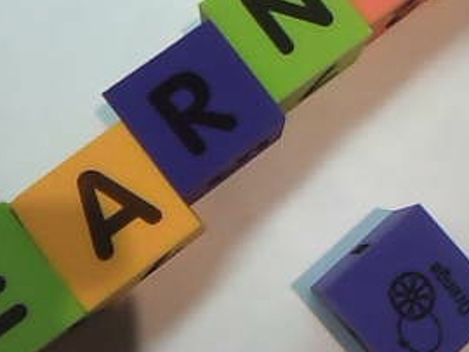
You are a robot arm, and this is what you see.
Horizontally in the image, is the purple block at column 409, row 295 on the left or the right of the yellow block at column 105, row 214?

right

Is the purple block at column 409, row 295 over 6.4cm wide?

no

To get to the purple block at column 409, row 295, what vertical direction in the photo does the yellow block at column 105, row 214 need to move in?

down

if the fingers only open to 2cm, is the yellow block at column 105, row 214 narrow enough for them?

no

